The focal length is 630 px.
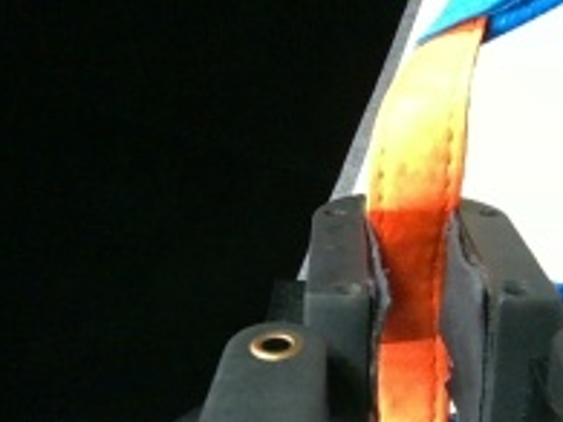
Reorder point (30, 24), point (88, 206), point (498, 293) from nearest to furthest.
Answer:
1. point (498, 293)
2. point (30, 24)
3. point (88, 206)

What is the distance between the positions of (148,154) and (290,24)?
0.356 meters

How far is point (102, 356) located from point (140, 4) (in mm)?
725

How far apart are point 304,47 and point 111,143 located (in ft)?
1.305

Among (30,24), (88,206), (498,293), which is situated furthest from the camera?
(88,206)

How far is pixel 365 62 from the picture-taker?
1262mm

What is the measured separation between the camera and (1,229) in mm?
1160

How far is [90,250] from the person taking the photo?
1.242 metres

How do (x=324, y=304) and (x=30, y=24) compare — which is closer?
(x=324, y=304)

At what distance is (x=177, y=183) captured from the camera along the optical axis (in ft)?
4.078

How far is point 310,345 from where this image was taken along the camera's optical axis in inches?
2.89

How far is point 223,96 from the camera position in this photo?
1.193 m

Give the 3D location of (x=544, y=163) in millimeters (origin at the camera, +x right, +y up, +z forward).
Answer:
(189, 34, 432)

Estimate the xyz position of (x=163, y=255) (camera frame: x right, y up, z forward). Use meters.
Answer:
(-0.234, -0.090, 1.304)

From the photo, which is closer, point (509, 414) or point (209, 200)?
point (509, 414)

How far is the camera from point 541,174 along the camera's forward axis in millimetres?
432

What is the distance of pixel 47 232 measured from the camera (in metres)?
1.194

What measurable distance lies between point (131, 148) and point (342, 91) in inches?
16.82

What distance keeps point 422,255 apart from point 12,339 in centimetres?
129.8

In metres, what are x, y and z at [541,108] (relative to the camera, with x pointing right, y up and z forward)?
(0.191, 0.075, 0.442)

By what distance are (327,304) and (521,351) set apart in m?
0.025

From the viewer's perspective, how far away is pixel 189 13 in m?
1.103

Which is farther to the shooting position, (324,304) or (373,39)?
(373,39)
